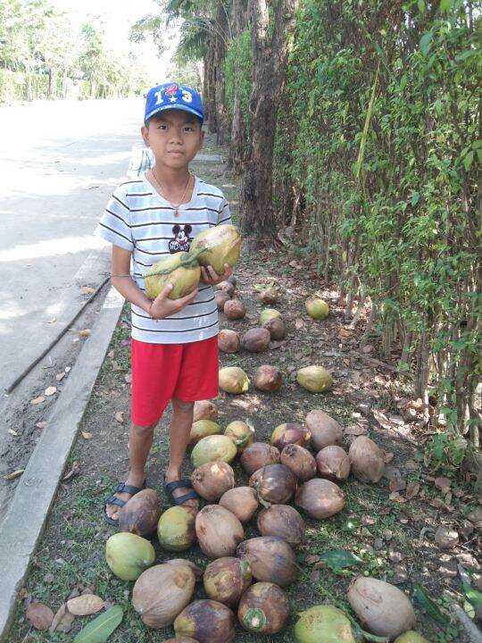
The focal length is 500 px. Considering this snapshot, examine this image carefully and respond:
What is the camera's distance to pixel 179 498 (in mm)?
2557

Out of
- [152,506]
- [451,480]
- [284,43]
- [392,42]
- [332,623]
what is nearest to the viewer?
[332,623]

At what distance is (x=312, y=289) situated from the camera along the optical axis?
18.1 ft

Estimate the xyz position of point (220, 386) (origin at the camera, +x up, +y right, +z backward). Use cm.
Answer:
(-47, -15, -362)

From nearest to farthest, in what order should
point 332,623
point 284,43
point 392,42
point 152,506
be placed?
point 332,623
point 152,506
point 392,42
point 284,43

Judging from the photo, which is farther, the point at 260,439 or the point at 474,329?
the point at 260,439

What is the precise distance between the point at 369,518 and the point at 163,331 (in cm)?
145

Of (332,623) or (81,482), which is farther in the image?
(81,482)

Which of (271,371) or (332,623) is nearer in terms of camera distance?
(332,623)

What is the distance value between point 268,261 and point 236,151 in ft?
16.4

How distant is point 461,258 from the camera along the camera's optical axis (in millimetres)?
2572

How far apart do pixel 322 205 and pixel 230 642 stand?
14.5 feet

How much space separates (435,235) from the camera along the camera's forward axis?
2777 millimetres

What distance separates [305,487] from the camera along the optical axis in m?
2.55

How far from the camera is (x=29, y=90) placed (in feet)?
136

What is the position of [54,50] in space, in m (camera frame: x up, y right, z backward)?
(26.24, -18.11, -48.09)

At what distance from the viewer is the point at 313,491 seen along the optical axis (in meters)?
2.52

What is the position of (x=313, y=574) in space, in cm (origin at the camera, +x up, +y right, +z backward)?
(-116, 33, -228)

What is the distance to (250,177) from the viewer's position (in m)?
6.59

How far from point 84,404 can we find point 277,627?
208 centimetres

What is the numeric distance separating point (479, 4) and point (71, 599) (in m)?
3.09

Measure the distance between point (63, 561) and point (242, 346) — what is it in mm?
2275

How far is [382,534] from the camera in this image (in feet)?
8.20
